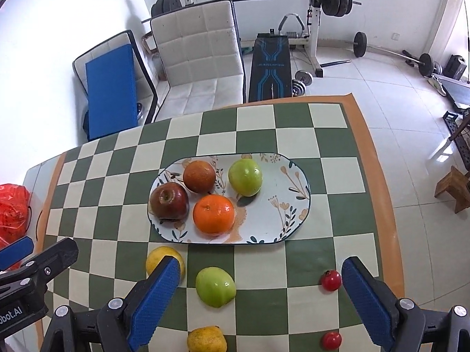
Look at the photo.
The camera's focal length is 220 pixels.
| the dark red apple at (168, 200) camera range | 30.0 centimetres |
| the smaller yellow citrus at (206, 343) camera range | 22.9 centimetres |
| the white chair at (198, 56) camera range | 82.5 centimetres |
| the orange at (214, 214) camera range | 29.5 centimetres |
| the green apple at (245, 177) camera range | 31.7 centimetres |
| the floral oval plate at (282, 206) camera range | 34.2 centimetres |
